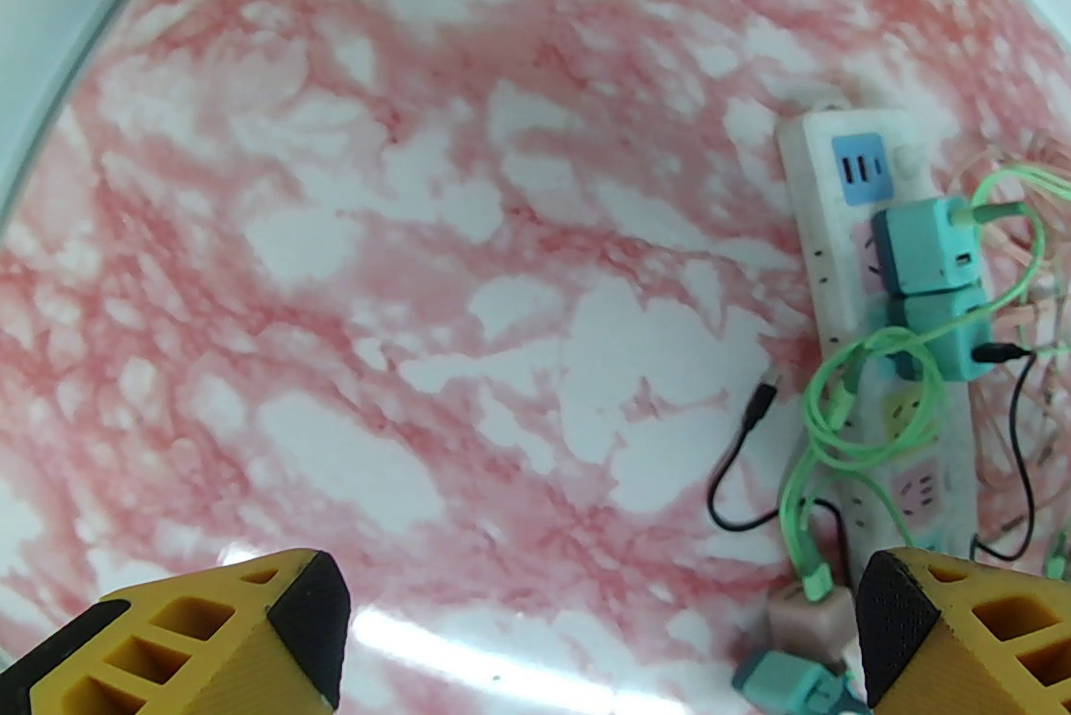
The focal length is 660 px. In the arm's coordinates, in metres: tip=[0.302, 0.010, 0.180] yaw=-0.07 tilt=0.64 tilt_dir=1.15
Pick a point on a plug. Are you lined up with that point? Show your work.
Plug: at (927, 243)
Going straight down, the gripper lands at: (461, 433)
Offset right in the image: about 0.187 m
Offset up in the image: about 0.076 m
Image right, in the arm's axes = (cos(yaw), sin(yaw)) = (cos(-0.07), sin(-0.07)) = (0.998, -0.070)
Image up, in the arm's axes = (-sin(yaw), cos(yaw)) = (0.070, 0.998)
Move = offset right * image right + offset up * image up = 0.187 * (0.998, -0.070) + 0.076 * (0.070, 0.998) = (0.192, 0.063) m
Goal = tip + move = (0.302, 0.010) + (0.192, 0.063) = (0.494, 0.073) m
Distance to move = sqrt(0.192^2 + 0.063^2) = 0.202 m
Lined up (within 0.02 m)? 0.202 >= 0.02, so no
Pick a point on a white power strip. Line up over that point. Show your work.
White power strip: at (863, 161)
Going straight down, the gripper lands at: (461, 433)
Offset right in the image: about 0.184 m
Offset up in the image: about 0.122 m
Image right, in the arm's axes = (cos(yaw), sin(yaw)) = (cos(-0.07), sin(-0.07)) = (0.998, -0.070)
Image up, in the arm's axes = (-sin(yaw), cos(yaw)) = (0.070, 0.998)
Move = offset right * image right + offset up * image up = 0.184 * (0.998, -0.070) + 0.122 * (0.070, 0.998) = (0.192, 0.109) m
Goal = tip + move = (0.302, 0.010) + (0.192, 0.109) = (0.494, 0.119) m
Distance to move = sqrt(0.192^2 + 0.109^2) = 0.221 m
Lined up before moving (within 0.02 m)? 0.221 >= 0.02, so no
